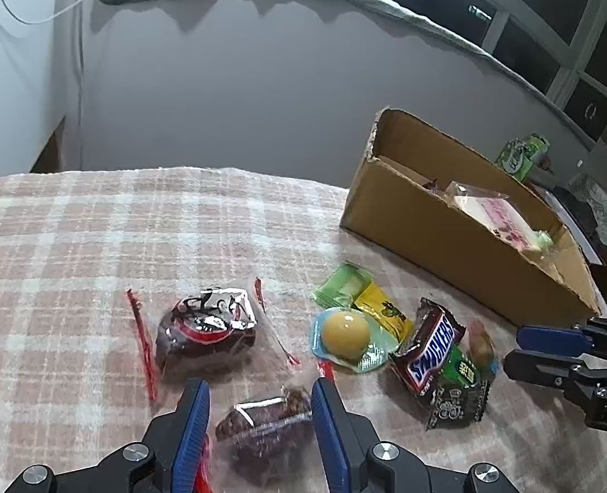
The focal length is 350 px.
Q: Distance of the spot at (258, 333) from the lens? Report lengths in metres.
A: roughly 0.180 metres
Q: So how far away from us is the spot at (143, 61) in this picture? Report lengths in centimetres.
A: roughly 51.5 centimetres
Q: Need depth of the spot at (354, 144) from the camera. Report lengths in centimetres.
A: roughly 77.1 centimetres
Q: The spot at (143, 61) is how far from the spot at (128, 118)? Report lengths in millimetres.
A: roughly 123 millimetres
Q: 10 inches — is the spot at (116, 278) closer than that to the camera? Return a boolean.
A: true
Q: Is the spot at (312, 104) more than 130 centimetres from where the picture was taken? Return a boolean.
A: false
